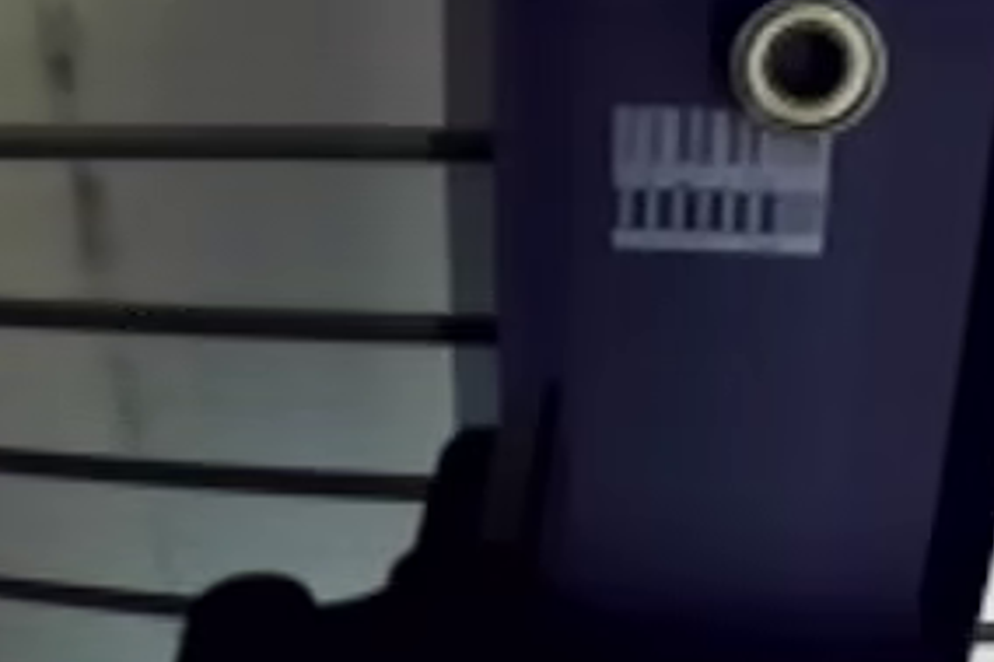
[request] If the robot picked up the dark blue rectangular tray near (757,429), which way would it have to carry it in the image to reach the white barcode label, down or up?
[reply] up
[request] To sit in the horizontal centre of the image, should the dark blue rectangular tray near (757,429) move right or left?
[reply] left
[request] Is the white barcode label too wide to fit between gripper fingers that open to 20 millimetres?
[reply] Yep
